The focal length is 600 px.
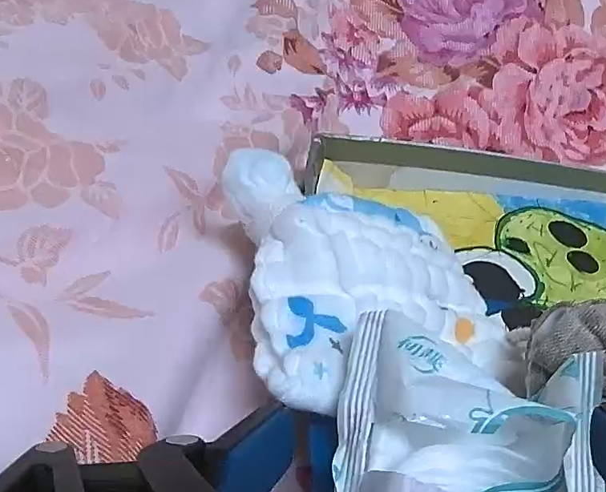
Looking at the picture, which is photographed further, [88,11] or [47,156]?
[88,11]

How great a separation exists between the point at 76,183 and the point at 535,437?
18.6 centimetres

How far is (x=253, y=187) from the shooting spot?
22.2cm

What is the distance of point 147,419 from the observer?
0.544 ft

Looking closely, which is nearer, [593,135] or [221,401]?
[221,401]

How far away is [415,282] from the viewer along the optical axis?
0.215 metres

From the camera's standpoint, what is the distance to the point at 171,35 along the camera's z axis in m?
0.348

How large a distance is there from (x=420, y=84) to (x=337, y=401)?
0.312 m

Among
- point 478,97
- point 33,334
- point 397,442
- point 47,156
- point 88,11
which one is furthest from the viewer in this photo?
point 478,97

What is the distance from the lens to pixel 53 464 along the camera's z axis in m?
0.090

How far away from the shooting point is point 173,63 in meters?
0.334

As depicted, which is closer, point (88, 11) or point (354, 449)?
point (354, 449)

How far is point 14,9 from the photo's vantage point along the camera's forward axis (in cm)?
27.6

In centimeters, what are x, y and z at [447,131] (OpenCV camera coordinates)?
(9.8, -8.0, 40.1)

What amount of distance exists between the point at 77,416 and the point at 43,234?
0.231ft

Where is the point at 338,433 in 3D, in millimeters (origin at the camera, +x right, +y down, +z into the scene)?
(8, 49, 154)

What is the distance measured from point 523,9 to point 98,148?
0.379m

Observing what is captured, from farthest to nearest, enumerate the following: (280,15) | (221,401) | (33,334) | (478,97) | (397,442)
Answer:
1. (478,97)
2. (280,15)
3. (221,401)
4. (33,334)
5. (397,442)

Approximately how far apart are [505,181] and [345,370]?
22.5cm

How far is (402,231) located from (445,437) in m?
0.103

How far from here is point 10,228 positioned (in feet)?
0.621

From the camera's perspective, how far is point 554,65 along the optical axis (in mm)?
450

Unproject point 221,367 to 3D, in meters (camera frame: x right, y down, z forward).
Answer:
(-0.029, 0.041, 0.205)
